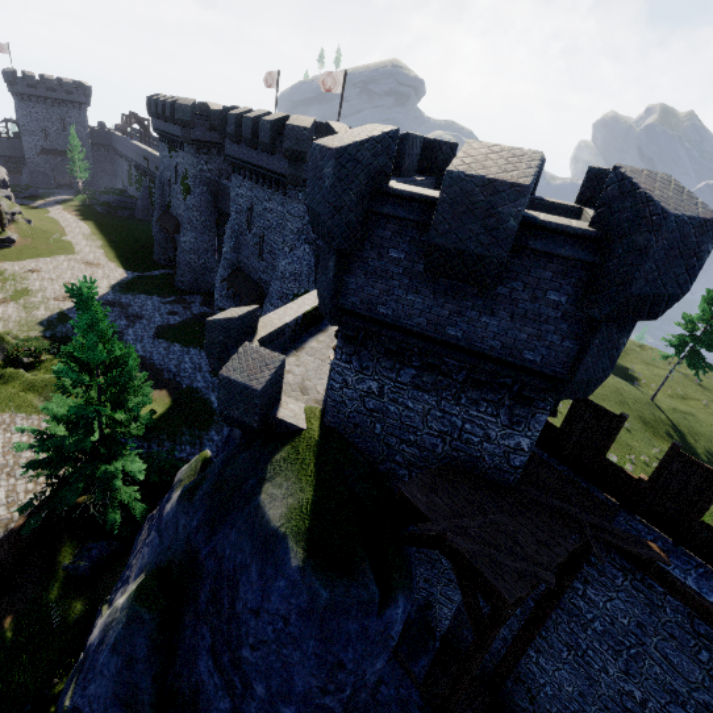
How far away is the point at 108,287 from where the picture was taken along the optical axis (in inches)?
1572

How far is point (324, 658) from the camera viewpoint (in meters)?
8.78

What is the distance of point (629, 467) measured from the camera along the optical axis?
30780mm

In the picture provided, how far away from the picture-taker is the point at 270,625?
9130mm

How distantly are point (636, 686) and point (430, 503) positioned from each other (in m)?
6.31

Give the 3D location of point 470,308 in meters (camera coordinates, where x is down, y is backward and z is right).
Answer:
(-0.93, -8.18, 2.17)

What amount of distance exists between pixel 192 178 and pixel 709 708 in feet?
148

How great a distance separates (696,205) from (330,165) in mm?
5820

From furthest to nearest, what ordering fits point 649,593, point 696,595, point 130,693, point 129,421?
point 129,421
point 130,693
point 649,593
point 696,595

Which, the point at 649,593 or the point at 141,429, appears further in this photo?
the point at 141,429

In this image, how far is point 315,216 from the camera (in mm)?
8575

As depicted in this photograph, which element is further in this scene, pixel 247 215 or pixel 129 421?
pixel 247 215

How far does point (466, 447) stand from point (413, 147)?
727 centimetres

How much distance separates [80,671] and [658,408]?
49.0 m

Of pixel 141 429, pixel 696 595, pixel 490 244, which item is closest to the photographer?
pixel 490 244

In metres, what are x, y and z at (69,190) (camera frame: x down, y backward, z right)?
(-29.93, -73.15, -51.65)

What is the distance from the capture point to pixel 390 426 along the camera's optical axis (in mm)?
10555

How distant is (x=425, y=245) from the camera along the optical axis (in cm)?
805

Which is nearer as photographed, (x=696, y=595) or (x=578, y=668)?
(x=696, y=595)

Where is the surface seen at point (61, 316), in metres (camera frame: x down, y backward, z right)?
(-3.28, -33.15, -23.99)

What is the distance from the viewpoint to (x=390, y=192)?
7951 millimetres

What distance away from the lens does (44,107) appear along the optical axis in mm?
67210

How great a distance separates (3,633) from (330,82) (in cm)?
3893
